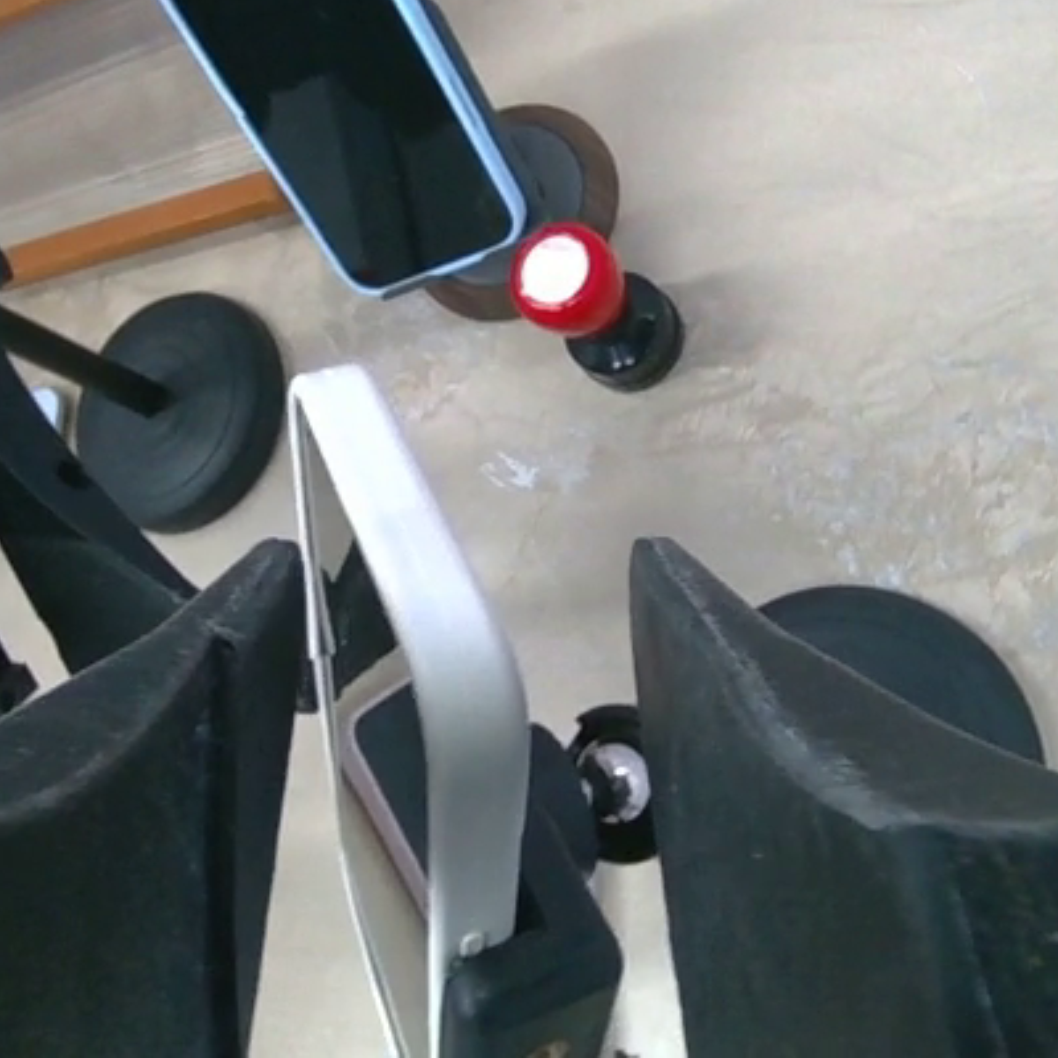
Prompt: What's the distance to the red-capped knob at pixel (569,292) from the camera position?
Response: 14.5 in

Prompt: Quick one: is the red-capped knob at pixel (569,292) under 0.8 in wide?
Response: no

